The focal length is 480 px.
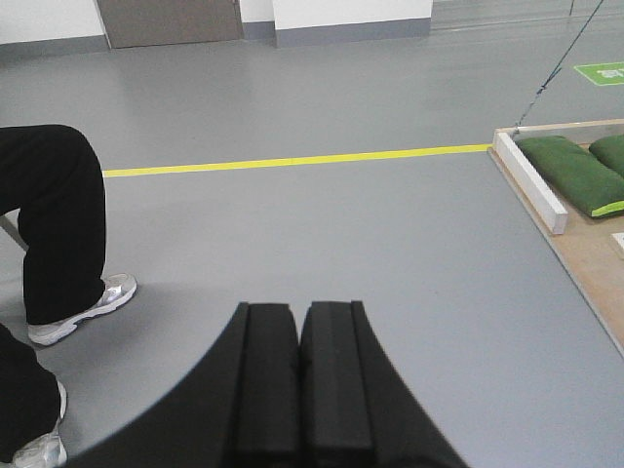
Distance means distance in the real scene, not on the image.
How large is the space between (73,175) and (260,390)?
114.5 centimetres

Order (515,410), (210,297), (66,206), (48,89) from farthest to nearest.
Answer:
(48,89), (210,297), (66,206), (515,410)

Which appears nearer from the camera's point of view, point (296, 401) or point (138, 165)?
point (296, 401)

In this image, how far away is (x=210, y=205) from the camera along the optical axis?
172.5cm

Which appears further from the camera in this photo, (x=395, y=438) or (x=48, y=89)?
(x=48, y=89)

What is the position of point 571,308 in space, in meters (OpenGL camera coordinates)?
(0.670, -0.236, -1.206)

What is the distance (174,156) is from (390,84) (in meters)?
1.15

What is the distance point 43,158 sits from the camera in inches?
41.87

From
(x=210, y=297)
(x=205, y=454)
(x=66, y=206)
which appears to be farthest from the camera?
(x=210, y=297)

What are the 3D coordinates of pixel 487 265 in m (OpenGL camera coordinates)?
(0.519, -0.147, -1.354)

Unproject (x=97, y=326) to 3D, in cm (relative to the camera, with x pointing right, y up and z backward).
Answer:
(-54.5, -30.4, -131.0)

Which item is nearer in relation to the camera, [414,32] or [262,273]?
[262,273]

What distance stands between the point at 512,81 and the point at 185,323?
193.3 centimetres

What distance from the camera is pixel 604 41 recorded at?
2658 millimetres

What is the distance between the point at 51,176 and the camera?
3.548ft

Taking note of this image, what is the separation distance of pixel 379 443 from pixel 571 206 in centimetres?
163.1

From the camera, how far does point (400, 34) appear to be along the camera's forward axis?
118.79 inches

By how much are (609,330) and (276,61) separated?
7.498 feet

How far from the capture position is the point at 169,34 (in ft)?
10.91

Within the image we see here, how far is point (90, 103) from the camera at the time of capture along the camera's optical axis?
2.62 meters

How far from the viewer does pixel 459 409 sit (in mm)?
1021

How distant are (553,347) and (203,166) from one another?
1.38m

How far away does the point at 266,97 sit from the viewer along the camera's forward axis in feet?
8.11
